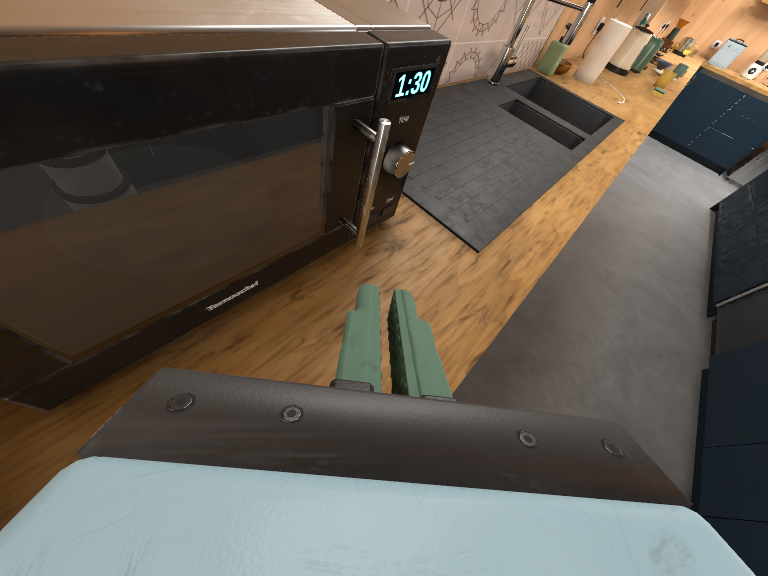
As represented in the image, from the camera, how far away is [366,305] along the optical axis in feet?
0.412

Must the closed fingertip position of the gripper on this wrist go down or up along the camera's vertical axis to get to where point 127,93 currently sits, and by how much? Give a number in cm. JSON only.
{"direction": "up", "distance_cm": 11.4}

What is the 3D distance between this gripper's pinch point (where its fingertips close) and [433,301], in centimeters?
30.3

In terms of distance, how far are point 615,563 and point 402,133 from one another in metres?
0.398

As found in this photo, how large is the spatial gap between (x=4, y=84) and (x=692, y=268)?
12.274 feet

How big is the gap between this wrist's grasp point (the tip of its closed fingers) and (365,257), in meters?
0.319

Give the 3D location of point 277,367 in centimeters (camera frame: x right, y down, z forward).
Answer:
(-12.9, 9.6, 33.5)

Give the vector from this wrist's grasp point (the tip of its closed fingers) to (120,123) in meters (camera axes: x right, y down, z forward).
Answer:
(-0.149, -0.101, 0.005)

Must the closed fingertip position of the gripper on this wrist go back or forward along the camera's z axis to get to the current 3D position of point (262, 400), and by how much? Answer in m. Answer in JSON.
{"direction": "back", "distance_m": 0.096}

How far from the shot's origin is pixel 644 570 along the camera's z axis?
42mm

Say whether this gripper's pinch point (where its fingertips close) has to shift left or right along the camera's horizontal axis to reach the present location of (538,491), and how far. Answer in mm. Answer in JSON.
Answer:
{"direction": "right", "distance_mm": 29}

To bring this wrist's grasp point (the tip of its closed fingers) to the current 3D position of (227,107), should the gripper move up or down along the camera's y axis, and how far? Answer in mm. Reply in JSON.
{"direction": "up", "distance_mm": 132}

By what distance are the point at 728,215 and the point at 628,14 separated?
88.96 inches

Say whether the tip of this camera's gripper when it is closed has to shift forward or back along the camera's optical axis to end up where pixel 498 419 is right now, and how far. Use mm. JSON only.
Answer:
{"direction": "back", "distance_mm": 89}

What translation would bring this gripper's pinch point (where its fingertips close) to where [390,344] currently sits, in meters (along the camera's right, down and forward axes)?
(0.003, 0.019, -0.021)

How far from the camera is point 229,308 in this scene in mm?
344

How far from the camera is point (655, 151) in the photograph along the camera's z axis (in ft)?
13.388

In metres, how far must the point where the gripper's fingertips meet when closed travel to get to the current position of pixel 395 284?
0.295

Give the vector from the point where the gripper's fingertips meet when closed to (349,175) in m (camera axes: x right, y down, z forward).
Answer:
(-0.042, -0.145, 0.186)

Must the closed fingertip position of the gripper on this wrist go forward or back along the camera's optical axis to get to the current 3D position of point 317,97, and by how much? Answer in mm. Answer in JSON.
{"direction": "forward", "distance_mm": 83}
